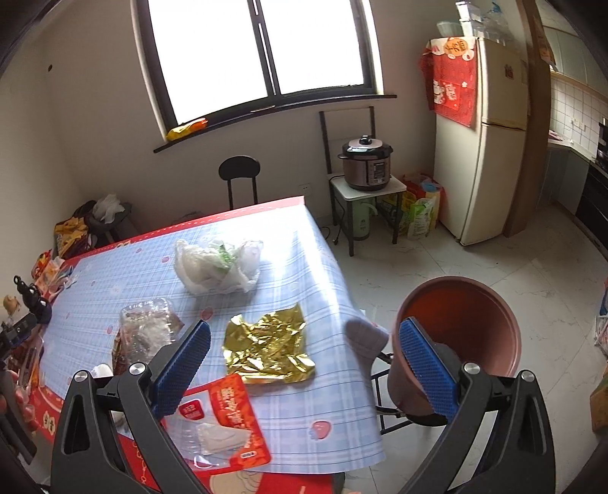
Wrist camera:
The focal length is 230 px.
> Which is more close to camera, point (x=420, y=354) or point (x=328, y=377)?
Point (x=420, y=354) sits closer.
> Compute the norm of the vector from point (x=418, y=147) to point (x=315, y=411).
They're about 1787 mm apart.
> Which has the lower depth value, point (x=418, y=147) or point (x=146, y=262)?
Point (x=146, y=262) is the nearer one.
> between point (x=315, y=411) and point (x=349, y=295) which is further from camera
That would be point (x=349, y=295).
